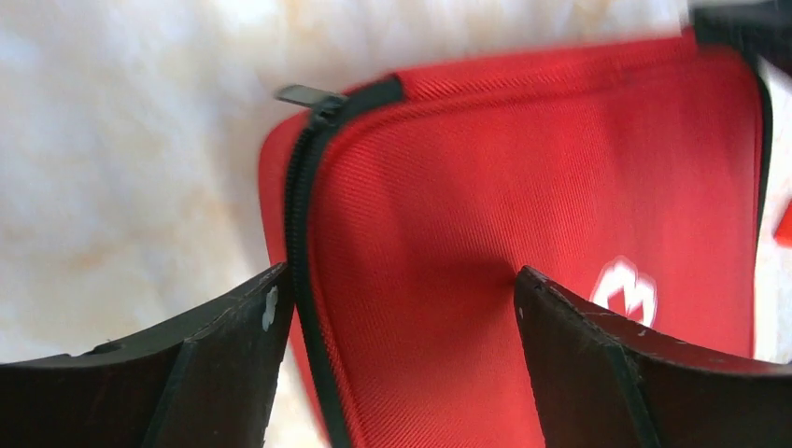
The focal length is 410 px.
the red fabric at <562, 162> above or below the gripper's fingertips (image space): Above.
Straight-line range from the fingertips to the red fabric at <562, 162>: 0.078m.
